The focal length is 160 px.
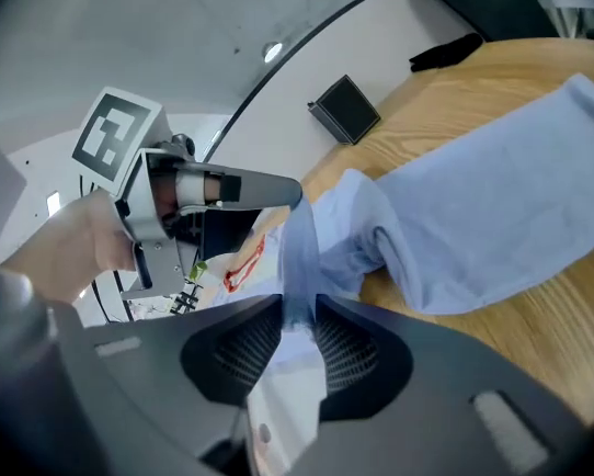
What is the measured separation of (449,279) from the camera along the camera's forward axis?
8.8 cm

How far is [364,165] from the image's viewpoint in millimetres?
239

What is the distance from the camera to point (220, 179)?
10.8 cm

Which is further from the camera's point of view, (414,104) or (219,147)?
(219,147)

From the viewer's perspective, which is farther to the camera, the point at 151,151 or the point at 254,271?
the point at 254,271

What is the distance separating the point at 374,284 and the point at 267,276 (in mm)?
178

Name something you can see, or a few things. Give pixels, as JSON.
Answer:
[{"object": "blue shirt", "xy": [335, 227]}, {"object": "wooden table", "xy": [580, 308]}]

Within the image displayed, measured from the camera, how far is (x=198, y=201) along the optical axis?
0.360 feet

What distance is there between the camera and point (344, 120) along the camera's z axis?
0.27 meters

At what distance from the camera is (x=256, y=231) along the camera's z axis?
0.50 metres

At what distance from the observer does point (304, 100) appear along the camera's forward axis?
311 millimetres

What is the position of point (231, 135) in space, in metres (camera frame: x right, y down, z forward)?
(-0.167, -0.253, 0.352)

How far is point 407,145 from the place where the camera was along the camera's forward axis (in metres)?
0.18

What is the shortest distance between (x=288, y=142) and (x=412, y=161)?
0.31 m

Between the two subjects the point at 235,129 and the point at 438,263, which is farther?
the point at 235,129

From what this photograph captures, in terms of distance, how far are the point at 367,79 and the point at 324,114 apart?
193 mm

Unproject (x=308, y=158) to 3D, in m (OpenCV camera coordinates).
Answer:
(0.030, -0.210, 0.406)

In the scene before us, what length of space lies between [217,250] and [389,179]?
214 mm
